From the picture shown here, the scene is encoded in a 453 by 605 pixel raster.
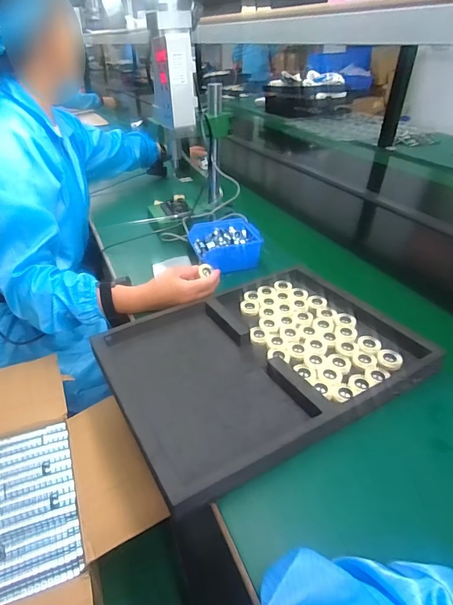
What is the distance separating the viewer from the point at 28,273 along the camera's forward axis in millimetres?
598

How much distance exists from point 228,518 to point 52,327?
0.412 metres

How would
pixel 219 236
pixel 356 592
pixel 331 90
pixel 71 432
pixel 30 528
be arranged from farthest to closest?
pixel 331 90, pixel 219 236, pixel 71 432, pixel 30 528, pixel 356 592

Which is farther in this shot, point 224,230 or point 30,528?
point 224,230

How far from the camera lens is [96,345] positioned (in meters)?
0.540

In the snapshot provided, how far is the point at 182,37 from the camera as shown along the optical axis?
0.624 m

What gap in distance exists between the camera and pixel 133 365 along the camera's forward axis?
0.522m

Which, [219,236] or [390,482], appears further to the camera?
[219,236]

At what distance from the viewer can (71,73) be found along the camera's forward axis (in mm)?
1989

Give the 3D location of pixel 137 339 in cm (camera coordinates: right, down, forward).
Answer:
(-13.8, 5.5, 57.1)

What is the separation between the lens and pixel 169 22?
0.671 meters

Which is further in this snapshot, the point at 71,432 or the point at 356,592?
the point at 71,432

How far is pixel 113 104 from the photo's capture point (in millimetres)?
2156

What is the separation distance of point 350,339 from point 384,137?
0.988m

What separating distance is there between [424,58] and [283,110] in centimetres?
95.5

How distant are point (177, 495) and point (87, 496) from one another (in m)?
0.194

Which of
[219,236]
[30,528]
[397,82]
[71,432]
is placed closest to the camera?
[30,528]

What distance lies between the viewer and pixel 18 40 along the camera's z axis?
23.82 inches

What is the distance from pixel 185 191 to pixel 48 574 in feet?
3.351

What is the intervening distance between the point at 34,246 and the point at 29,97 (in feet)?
0.975

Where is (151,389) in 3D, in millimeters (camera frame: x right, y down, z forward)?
(-100, 113, 493)

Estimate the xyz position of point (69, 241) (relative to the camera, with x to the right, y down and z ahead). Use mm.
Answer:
(-313, -121, 719)

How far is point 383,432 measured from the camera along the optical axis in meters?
0.485
